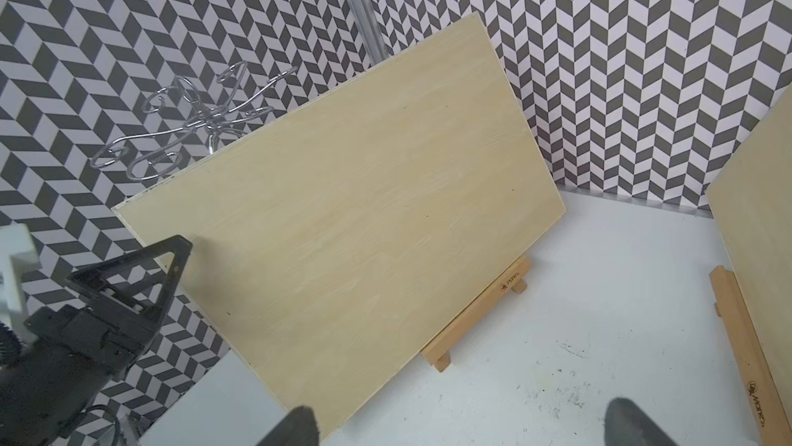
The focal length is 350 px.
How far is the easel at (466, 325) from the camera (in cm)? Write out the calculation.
True size ≈ 18.9 cm
Opposite edges: (429, 363), (530, 263)
Apparent size = √((530 - 429)² + (363 - 263)²) = 142 px
Depth = focal length · true size / apparent size = 350 · 18.9 / 142 = 46.6 cm
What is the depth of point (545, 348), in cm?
44.6
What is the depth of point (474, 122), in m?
0.461
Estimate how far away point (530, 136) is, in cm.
50.7
